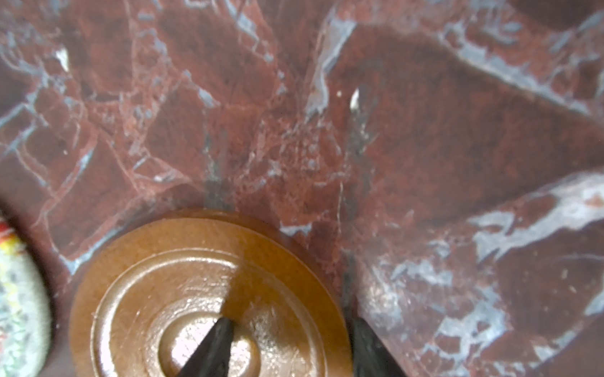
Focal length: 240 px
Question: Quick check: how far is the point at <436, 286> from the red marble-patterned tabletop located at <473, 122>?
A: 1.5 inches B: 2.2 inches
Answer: B: 2.2 inches

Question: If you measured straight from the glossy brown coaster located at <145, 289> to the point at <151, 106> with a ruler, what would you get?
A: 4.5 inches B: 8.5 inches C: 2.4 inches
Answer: C: 2.4 inches

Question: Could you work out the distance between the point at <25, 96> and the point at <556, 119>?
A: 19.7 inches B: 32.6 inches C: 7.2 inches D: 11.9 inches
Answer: C: 7.2 inches

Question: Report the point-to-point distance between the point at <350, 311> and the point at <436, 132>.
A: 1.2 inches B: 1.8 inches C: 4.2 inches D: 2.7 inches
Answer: D: 2.7 inches

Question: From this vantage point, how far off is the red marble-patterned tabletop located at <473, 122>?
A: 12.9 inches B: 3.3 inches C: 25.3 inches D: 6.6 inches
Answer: B: 3.3 inches

